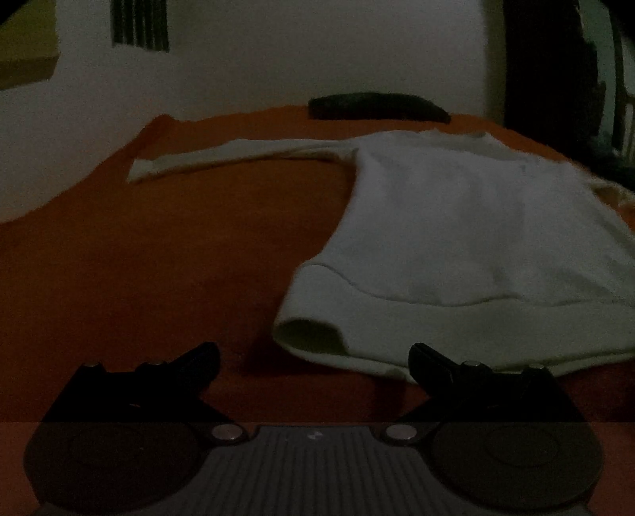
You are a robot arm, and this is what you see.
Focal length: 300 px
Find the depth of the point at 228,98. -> 120.7 centimeters
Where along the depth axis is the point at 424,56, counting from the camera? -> 110.5 centimeters
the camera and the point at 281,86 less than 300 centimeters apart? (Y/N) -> Y
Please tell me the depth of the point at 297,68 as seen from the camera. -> 114.2 centimeters
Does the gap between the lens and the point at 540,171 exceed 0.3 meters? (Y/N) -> Y
